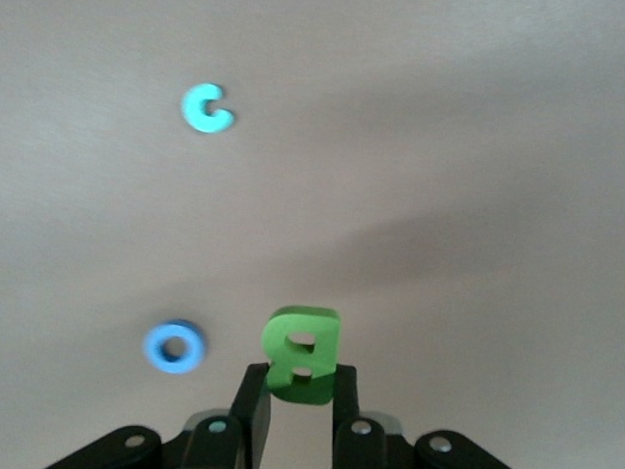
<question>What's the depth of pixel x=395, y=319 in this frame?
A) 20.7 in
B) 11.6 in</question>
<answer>B</answer>
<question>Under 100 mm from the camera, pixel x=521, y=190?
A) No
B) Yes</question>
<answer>A</answer>
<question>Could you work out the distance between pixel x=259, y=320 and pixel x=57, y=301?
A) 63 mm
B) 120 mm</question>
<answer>B</answer>
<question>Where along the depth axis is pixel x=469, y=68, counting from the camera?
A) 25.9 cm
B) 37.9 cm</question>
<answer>A</answer>
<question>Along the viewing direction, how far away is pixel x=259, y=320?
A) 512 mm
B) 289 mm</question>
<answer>B</answer>
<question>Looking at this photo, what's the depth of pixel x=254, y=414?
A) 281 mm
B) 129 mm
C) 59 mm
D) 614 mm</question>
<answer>B</answer>
